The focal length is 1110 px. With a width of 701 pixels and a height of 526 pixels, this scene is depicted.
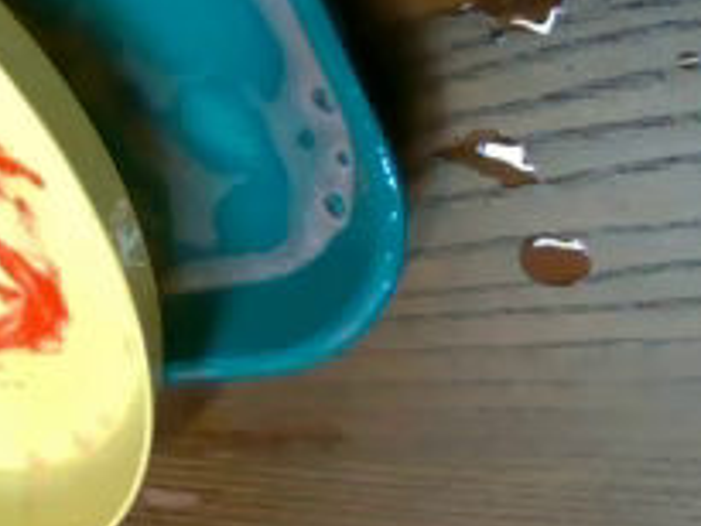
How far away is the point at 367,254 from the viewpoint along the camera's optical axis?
20.3cm

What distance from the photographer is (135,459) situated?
229mm

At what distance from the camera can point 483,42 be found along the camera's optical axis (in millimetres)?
183

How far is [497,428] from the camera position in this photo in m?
0.239

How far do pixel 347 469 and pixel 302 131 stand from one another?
0.096 metres

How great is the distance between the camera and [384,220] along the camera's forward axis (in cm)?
19.4

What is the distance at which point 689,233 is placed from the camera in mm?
194

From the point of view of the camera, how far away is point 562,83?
183 mm

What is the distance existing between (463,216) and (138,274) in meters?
0.060

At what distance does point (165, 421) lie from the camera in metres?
0.276

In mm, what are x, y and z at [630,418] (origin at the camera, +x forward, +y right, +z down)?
(225, 54, 31)

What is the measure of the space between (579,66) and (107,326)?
4.28 inches

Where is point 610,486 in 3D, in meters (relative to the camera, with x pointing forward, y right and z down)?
(0.240, 0.054, 0.047)

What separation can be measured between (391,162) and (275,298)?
52 mm

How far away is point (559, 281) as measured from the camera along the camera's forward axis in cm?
20.9

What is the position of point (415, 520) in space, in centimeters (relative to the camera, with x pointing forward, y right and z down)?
(26.8, 1.5, 6.2)

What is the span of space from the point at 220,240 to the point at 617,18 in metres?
0.090

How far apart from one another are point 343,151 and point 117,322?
63 millimetres
